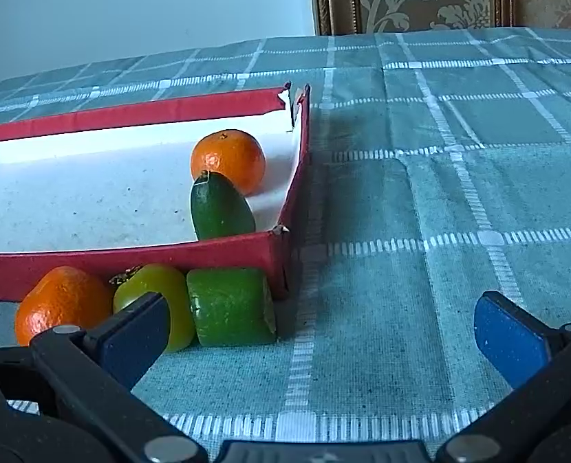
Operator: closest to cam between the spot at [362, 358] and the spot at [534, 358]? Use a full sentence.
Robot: In this photo, of the spot at [362, 358] and the spot at [534, 358], the one closer to the camera is the spot at [534, 358].
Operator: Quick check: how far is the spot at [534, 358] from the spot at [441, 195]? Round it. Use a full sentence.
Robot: The distance from the spot at [534, 358] to the spot at [441, 195] is 19 centimetres.
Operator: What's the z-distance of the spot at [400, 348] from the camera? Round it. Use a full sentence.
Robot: From the viewpoint of this photo, the spot at [400, 348] is 19 centimetres away.
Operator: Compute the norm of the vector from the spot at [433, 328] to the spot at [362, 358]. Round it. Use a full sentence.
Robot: The spot at [362, 358] lies at a distance from the spot at [433, 328] of about 3 centimetres.
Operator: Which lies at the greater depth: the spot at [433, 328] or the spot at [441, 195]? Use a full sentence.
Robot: Seen from the camera, of the spot at [433, 328] and the spot at [441, 195] the further one is the spot at [441, 195].
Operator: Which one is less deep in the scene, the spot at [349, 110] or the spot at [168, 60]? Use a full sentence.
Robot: The nearer to the camera, of the spot at [349, 110] and the spot at [168, 60], is the spot at [349, 110].
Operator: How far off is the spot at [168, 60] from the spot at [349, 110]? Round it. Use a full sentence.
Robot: The spot at [349, 110] and the spot at [168, 60] are 34 centimetres apart.
